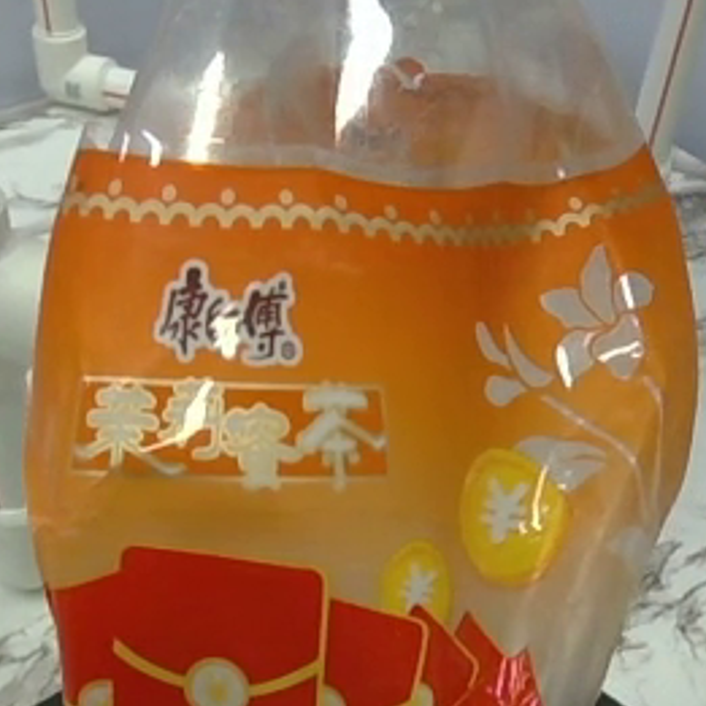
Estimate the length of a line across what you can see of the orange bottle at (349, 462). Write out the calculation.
Physical size ≈ 5.2 cm
Edge pixels: (28, 462), (685, 462)
Size in the image = 685 - 28 = 657 px
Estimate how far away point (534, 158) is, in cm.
8.6
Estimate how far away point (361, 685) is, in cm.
7.3
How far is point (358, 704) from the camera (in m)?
0.07
